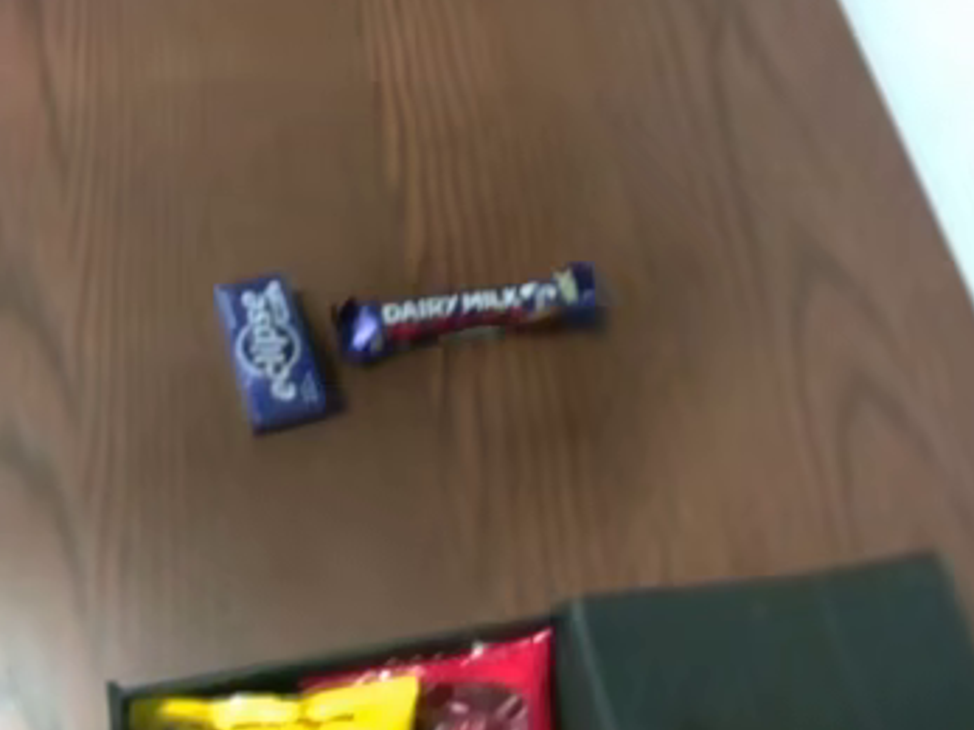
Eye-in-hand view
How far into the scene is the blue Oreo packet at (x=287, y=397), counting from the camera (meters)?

about 0.446 meters

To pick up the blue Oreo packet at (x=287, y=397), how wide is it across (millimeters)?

about 40 millimeters

